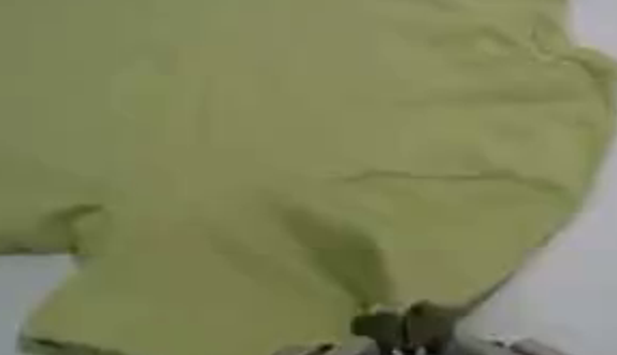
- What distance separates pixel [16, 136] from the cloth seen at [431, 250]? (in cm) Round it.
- roughly 22 centimetres
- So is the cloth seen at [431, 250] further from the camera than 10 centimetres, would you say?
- yes
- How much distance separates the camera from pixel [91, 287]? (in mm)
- roughly 270 millimetres
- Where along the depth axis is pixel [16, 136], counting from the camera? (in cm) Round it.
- roughly 37 centimetres
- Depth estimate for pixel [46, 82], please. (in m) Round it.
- roughly 0.42 metres
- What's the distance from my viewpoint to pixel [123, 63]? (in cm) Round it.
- roughly 43 centimetres
